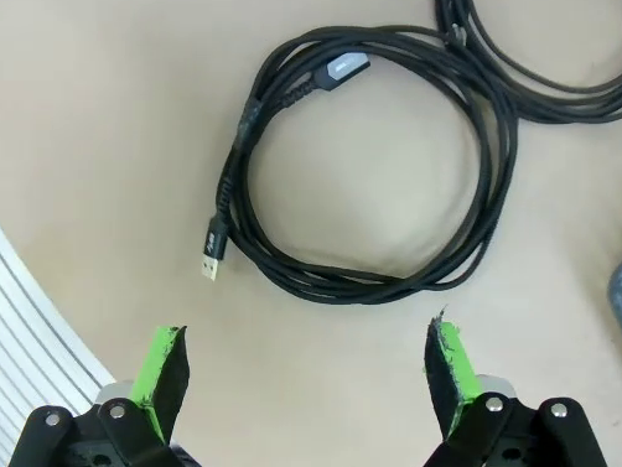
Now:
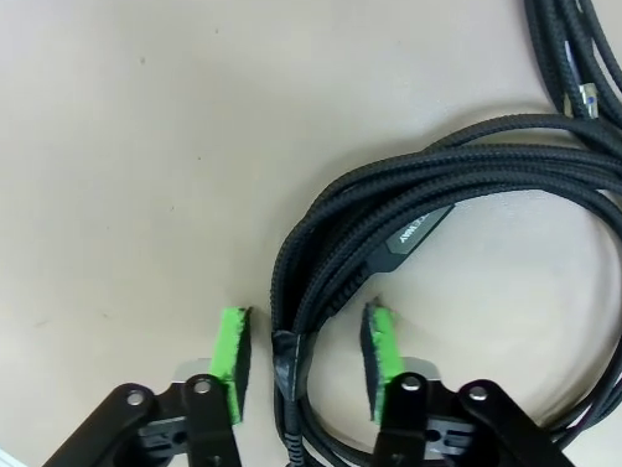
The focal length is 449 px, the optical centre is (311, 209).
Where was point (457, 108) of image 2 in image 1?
[386, 24]
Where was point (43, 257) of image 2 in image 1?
[130, 38]
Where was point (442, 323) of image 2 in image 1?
[349, 148]
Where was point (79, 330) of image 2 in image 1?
[124, 90]
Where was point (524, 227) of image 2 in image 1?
[411, 101]
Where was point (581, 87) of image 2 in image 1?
[455, 26]
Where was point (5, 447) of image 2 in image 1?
out of view
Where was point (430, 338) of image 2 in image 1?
[339, 156]
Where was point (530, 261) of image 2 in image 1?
[412, 126]
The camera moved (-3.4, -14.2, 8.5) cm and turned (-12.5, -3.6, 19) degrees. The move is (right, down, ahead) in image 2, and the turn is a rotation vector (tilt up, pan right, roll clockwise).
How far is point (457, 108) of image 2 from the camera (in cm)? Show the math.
In image 1: (386, 24)
Lens distortion: too large to triangulate
Estimated depth ~ 13.4 cm
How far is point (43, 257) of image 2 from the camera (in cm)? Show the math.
In image 1: (130, 38)
Lens distortion: too large to triangulate
Estimated depth ~ 15.6 cm
